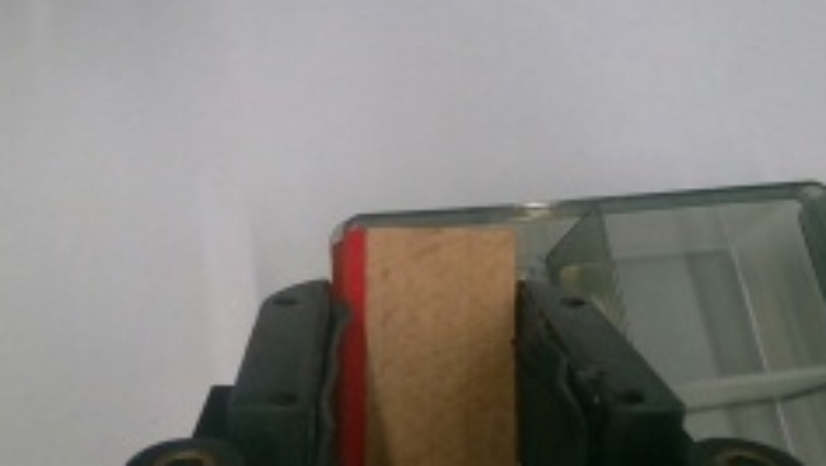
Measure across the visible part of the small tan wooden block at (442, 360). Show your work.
Real size ≈ 1.6 cm
Endpoints: (369, 360), (512, 360)
Size in pixels = 512 − 369 = 143 px
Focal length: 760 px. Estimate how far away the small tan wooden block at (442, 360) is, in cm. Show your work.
Distance from the camera = focal length × real size / size in pixels = 760 × 1.6 / 143 = 8.5 cm
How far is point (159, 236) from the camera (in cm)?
21.6
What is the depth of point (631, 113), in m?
0.248
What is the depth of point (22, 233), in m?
0.212
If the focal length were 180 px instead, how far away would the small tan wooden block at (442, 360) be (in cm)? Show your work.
Distance from the camera = focal length × real size / size in pixels = 180 × 1.6 / 143 = 2.0 cm
